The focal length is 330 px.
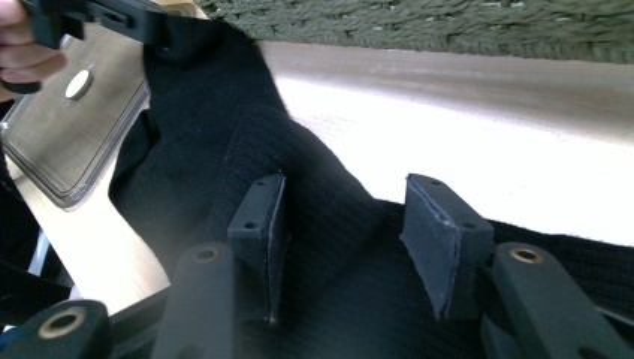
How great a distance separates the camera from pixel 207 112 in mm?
202

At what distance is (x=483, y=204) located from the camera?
0.368 feet

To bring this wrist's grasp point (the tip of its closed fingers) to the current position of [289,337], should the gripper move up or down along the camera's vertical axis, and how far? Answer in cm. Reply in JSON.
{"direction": "down", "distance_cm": 4.0}

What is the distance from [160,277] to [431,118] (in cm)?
16.0

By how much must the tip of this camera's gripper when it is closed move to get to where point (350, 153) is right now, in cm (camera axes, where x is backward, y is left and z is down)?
(-3.5, -0.7, -2.0)

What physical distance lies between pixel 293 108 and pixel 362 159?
0.056 meters

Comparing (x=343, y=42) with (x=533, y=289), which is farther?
(x=343, y=42)

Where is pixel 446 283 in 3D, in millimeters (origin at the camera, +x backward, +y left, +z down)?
(-71, -29, 23)

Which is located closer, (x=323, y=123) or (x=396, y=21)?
(x=396, y=21)

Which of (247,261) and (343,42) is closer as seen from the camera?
(247,261)

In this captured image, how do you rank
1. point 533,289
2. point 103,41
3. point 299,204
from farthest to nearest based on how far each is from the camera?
point 103,41, point 299,204, point 533,289

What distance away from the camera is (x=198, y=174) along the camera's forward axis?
0.606 ft

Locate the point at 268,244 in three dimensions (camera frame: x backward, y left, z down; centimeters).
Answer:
(-7.1, 1.0, 1.4)

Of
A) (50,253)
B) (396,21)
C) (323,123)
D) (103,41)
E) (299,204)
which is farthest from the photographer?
(50,253)

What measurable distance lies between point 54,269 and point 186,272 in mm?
1741

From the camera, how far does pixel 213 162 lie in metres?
0.184

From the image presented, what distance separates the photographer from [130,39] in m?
0.330

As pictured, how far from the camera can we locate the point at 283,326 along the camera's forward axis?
10.1cm

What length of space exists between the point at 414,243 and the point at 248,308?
4.7 cm

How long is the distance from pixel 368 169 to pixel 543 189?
63 mm

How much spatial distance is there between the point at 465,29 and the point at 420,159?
2.10 inches

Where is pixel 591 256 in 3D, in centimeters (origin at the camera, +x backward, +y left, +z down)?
(-7.7, -6.6, 1.8)

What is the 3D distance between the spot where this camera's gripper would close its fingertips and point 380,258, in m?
0.023

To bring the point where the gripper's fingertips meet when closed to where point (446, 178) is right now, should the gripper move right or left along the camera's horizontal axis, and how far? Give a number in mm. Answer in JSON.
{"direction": "right", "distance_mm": 40}

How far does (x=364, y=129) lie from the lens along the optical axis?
0.149m

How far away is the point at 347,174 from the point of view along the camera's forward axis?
0.128 metres

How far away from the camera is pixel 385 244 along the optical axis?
101 mm
